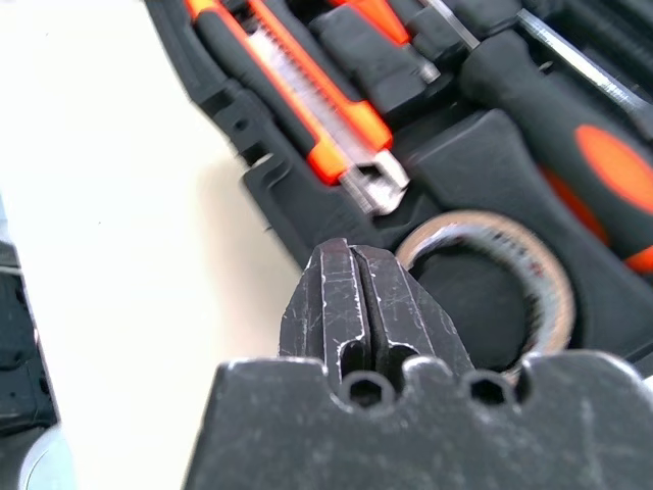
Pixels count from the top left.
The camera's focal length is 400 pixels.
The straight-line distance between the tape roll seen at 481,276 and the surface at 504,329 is 0.7 inches.
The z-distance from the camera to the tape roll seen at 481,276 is 4.9 inches.
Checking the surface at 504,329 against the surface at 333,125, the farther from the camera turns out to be the surface at 333,125.
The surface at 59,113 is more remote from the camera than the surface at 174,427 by 2.1 inches.
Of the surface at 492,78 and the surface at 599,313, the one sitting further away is the surface at 492,78.
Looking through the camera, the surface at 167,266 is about 6.2 inches away.
